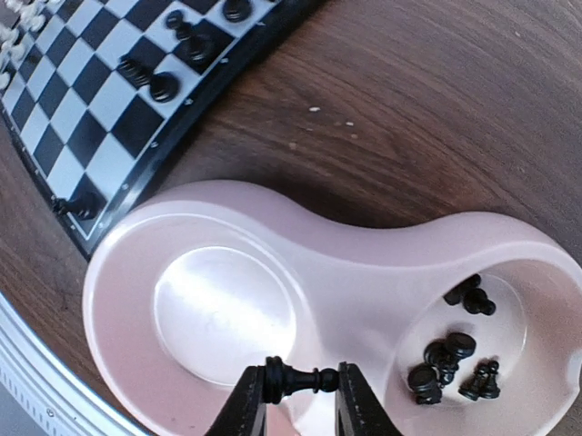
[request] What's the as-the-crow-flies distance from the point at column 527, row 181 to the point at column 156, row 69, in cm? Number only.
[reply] 24.3
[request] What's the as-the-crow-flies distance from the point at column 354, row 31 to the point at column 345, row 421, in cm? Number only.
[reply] 19.9
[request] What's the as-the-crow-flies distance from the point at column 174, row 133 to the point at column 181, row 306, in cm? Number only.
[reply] 10.2
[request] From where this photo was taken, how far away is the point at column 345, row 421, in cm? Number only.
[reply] 7.3
